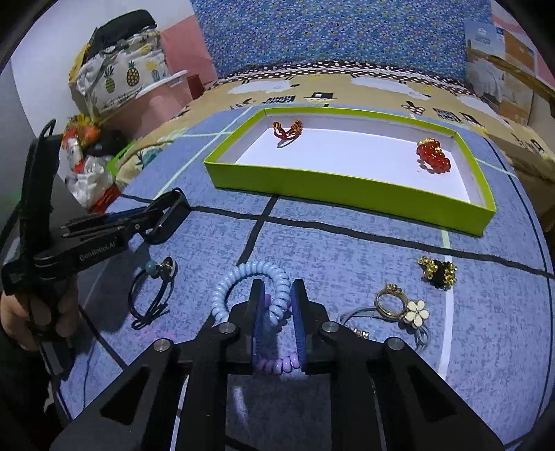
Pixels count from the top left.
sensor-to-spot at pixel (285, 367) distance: 10.3 centimeters
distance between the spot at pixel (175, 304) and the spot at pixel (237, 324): 8.8 centimeters
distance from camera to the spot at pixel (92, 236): 11.0 centimeters
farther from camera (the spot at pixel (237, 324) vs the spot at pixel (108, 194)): The spot at pixel (108, 194)
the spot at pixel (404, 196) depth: 13.7 centimeters
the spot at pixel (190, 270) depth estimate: 16.0 centimeters
